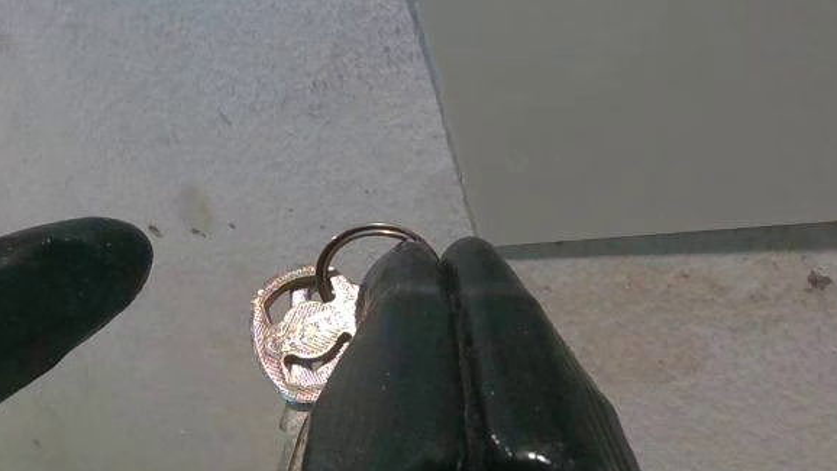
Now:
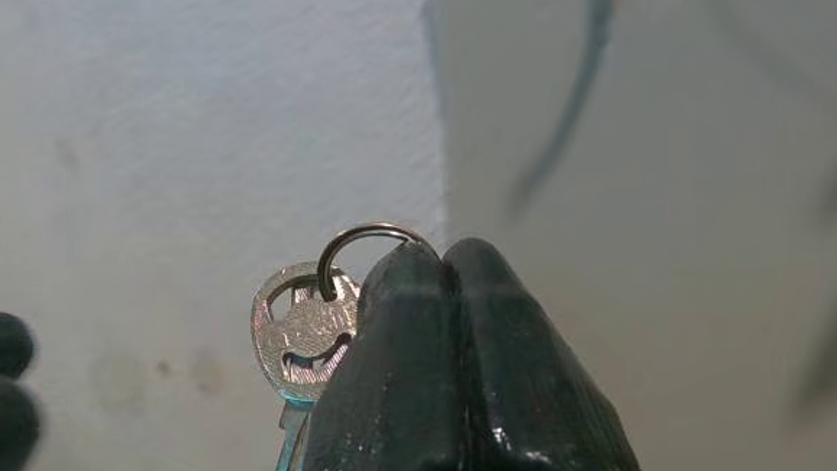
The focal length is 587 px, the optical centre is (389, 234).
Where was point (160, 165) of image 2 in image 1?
out of view
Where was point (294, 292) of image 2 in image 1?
moved
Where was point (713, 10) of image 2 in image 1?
out of view
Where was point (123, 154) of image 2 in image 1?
out of view
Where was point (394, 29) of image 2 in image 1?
out of view
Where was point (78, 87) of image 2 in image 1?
out of view
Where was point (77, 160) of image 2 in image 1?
[27, 27]
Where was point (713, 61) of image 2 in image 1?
out of view
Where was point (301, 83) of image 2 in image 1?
out of view
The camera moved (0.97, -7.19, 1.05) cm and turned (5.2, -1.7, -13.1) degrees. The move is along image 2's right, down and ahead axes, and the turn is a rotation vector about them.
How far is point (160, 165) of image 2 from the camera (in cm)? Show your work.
Match in image 1: out of view, so can't triangulate
Estimated depth ≈ 23.6 cm
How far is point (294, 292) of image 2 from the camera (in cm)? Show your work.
Match in image 1: it moved, so can't triangulate
Estimated depth ≈ 11.0 cm
